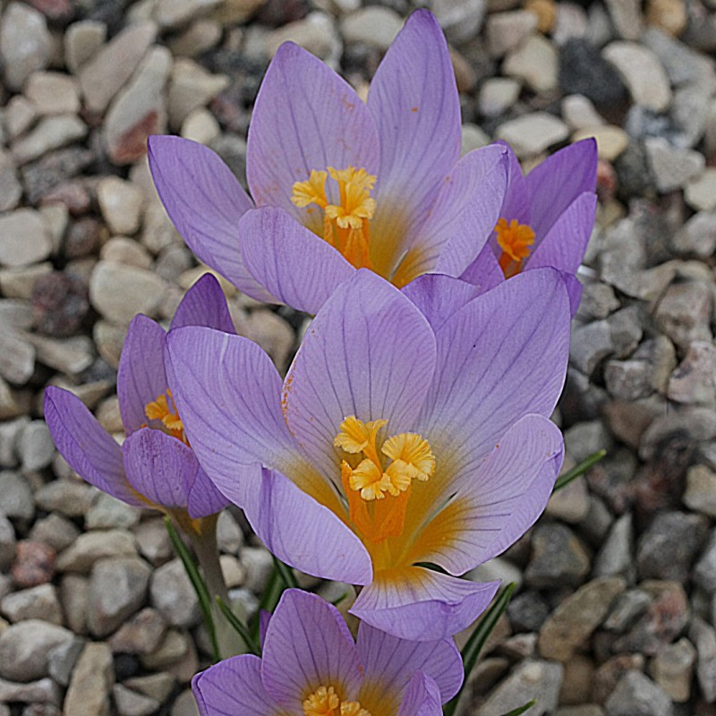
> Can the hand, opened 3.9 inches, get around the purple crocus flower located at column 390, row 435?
yep
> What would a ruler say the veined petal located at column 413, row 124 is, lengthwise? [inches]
Measured end to end, the veined petal located at column 413, row 124 is approximately 1.7 inches.
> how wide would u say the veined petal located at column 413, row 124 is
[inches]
Measured across, the veined petal located at column 413, row 124 comes to 0.5 inches.
